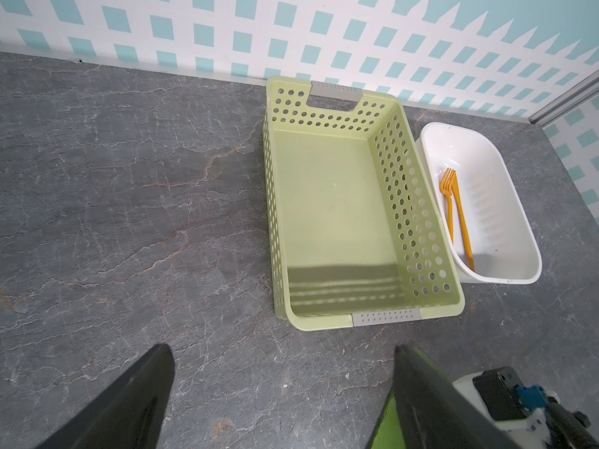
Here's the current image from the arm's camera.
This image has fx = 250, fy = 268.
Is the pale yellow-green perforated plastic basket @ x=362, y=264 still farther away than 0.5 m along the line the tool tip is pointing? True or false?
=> false
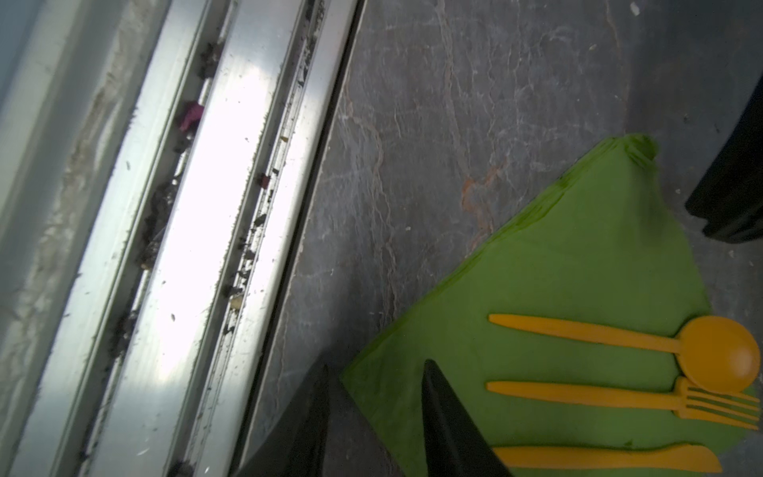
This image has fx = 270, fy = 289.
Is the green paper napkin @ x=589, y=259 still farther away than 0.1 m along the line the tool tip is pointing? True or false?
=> false
